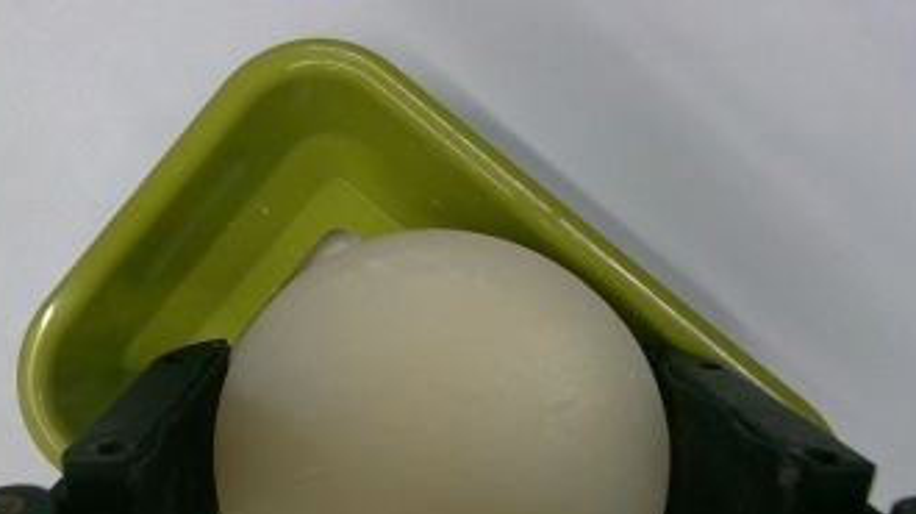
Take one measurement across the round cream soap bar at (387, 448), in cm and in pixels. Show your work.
Actual size ≈ 6.2 cm
Edges: (217, 448), (667, 448)
Size in the image = 667 - 217 = 450 px
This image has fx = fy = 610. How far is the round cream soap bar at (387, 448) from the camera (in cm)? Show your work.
Depth = focal length * actual size / size in the image = 610 * 6.2 / 450 = 8.4 cm
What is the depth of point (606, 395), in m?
0.08
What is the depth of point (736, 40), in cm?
12.8
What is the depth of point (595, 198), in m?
0.13
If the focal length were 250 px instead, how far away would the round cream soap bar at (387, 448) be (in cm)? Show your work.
Depth = focal length * actual size / size in the image = 250 * 6.2 / 450 = 3.4 cm
